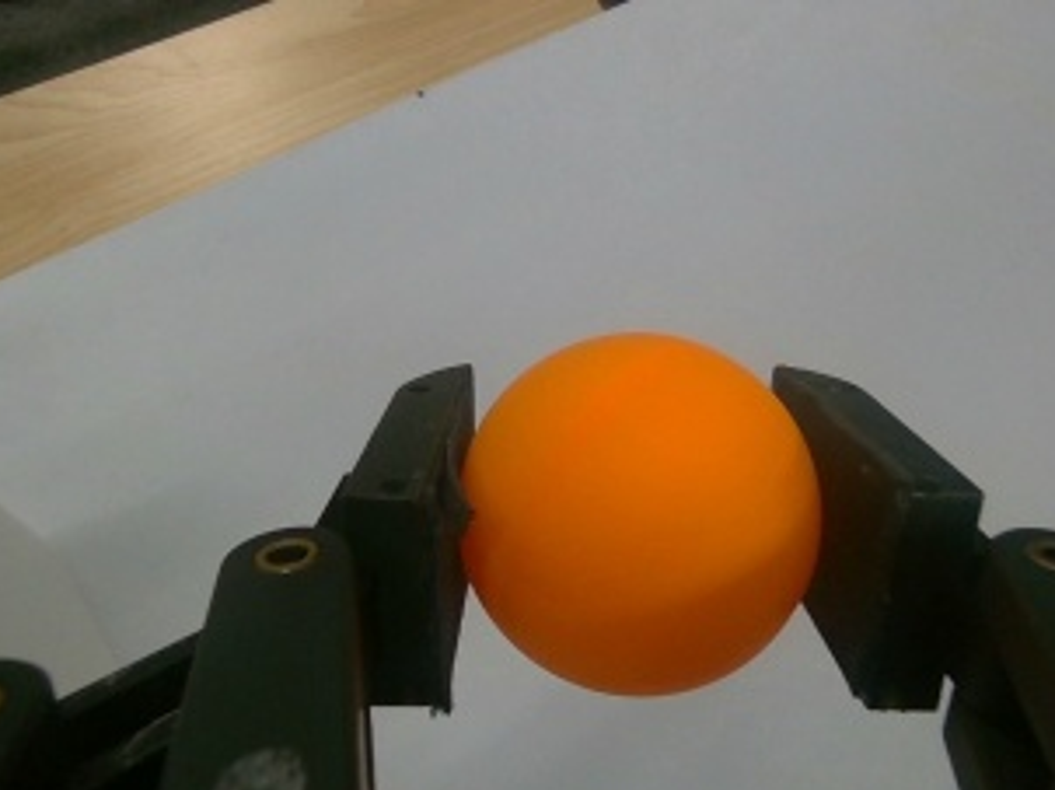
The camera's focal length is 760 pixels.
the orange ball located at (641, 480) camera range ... 8.1 cm.
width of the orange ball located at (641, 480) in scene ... 3.9 cm.
